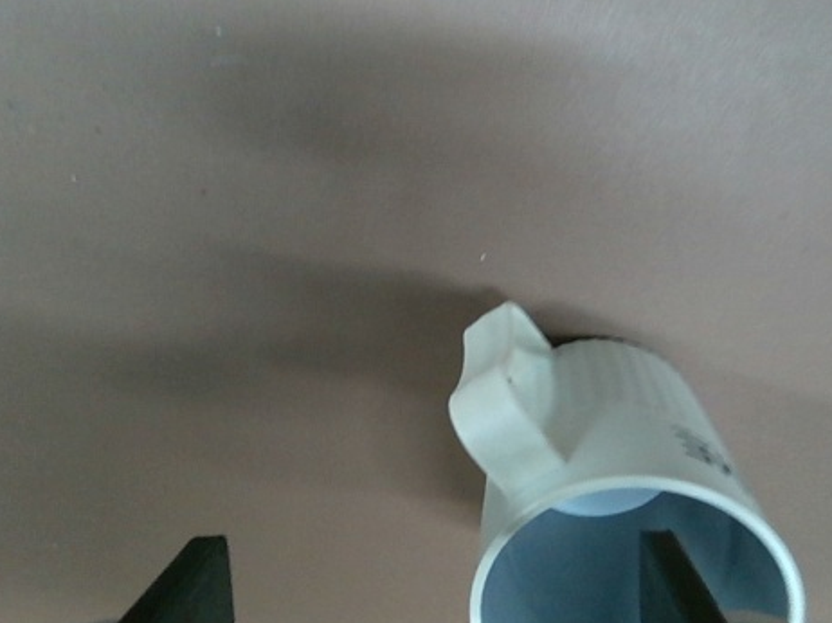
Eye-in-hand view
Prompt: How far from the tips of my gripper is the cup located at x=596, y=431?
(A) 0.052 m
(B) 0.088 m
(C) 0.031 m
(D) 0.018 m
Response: A

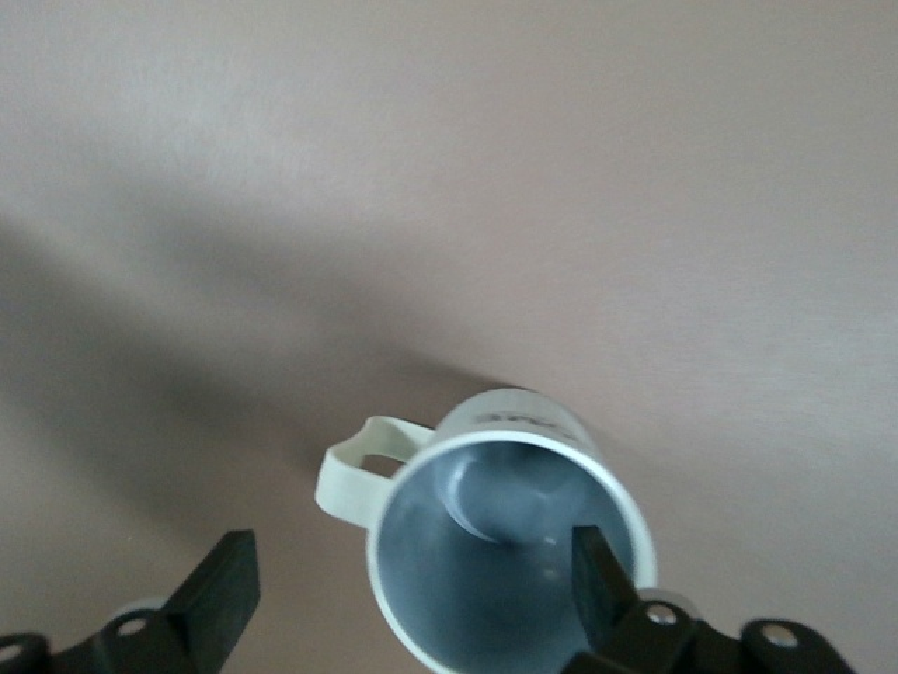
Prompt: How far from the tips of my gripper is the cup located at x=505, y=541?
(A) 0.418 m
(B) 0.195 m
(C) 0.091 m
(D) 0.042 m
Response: C

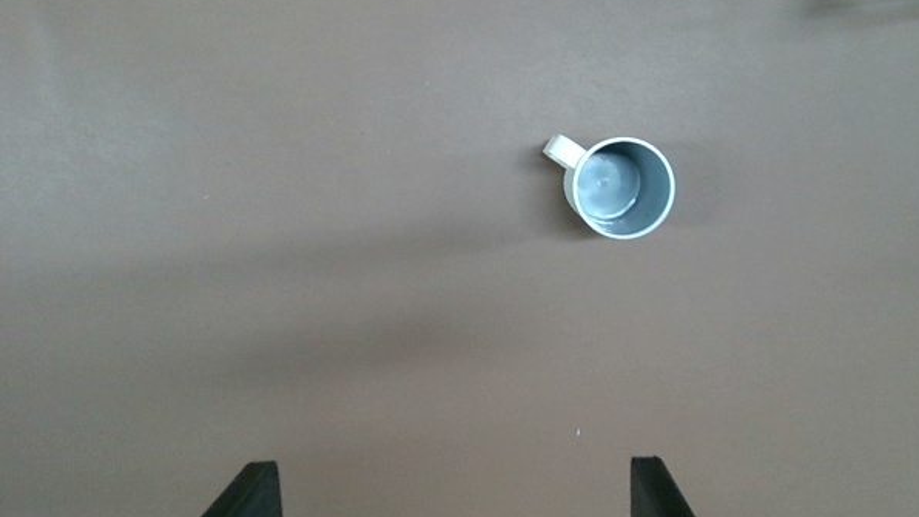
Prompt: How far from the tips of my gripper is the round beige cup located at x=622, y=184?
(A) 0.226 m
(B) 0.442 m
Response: B

